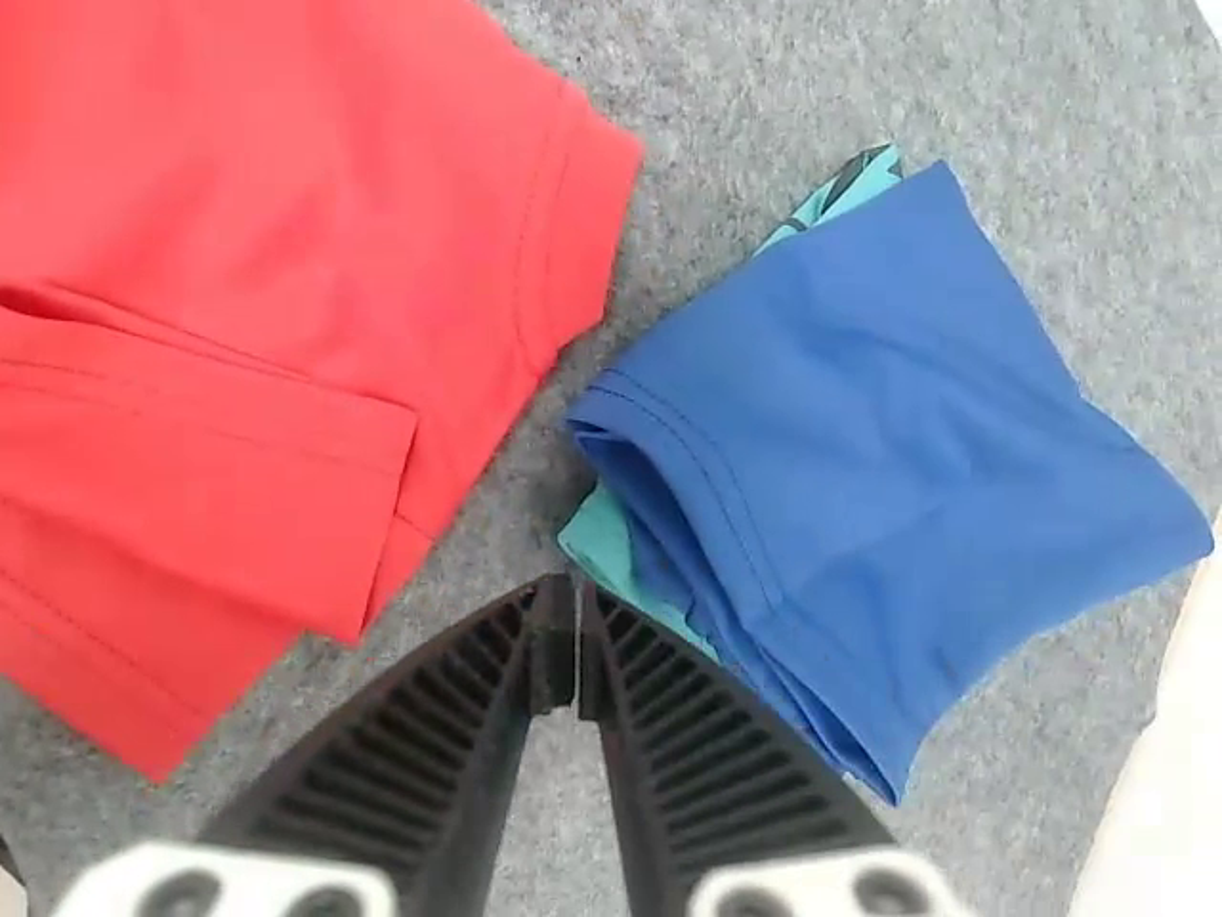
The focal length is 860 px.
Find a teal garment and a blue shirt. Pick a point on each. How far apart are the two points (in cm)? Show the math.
Teal garment: at (841, 193), depth ≈ 28.9 cm
Blue shirt: at (900, 480), depth ≈ 26.7 cm
Difference in the image plane ≈ 9.6 cm
Depth difference = 28.9 - 26.7 = 2.2 cm
Straight-line distance = √(difference in the image plane² + depth difference²) = √(9.6² + 2.2²) = 9.8 cm
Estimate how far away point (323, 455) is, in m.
0.23
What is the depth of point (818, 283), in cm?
26.2
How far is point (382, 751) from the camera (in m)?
0.09
